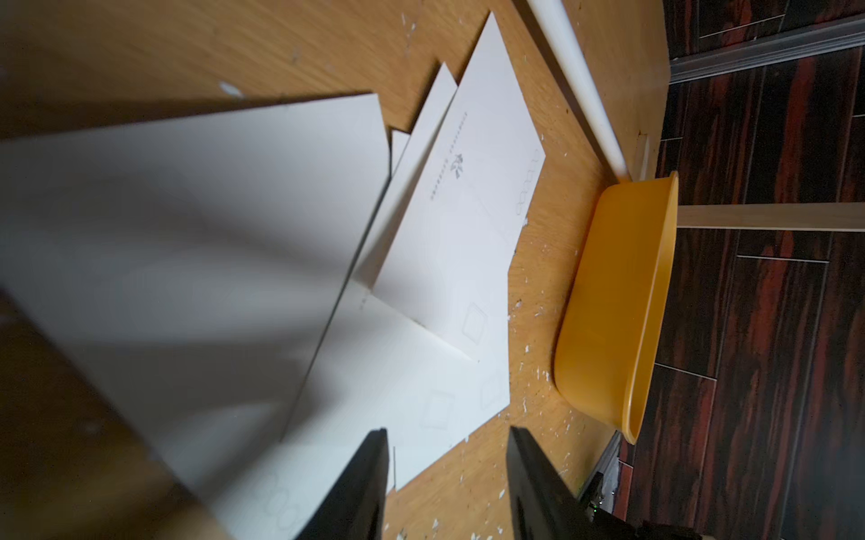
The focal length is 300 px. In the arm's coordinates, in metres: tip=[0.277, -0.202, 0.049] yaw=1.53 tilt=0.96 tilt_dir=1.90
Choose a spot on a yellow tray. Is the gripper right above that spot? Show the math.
Yellow tray: at (614, 316)
Spot straight below the gripper: (366, 402)
Error right in the image ≈ 0.213 m
Error up in the image ≈ -0.011 m, ignoring height (the point only appears above the landing spot because of the viewpoint)
Image right, in the arm's axes = (cos(yaw), sin(yaw)) = (cos(1.53), sin(1.53)) = (0.041, 0.999)
Image up, in the arm's axes = (-sin(yaw), cos(yaw)) = (-0.999, 0.041)
Move = error right × image right + error up × image up = 0.213 × (0.041, 0.999) + (-0.011) × (-0.999, 0.041) = (0.020, 0.212) m
New position = tip + move = (0.277, -0.202) + (0.020, 0.212) = (0.297, 0.010) m
Length of the move = √(0.020² + 0.212²) = 0.213 m
Lined up (within 0.02 m)? 0.213 ≥ 0.02, so no
